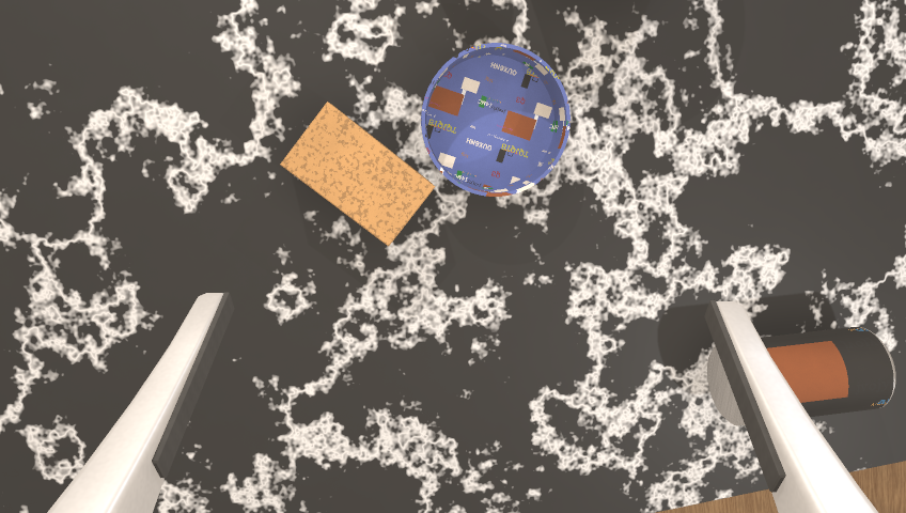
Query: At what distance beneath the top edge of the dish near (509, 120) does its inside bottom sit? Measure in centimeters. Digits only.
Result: 2.7
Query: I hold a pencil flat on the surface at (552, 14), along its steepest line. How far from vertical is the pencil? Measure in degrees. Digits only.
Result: 90
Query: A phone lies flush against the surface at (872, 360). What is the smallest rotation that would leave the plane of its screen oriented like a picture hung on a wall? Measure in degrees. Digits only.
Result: 58
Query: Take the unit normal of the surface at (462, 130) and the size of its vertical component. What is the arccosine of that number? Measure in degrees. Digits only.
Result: 0
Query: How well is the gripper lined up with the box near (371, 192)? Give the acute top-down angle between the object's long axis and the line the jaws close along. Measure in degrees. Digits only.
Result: 38
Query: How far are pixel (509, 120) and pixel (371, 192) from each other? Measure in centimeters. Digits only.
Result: 12.0
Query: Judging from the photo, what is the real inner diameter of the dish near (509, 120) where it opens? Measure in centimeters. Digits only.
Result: 10.2
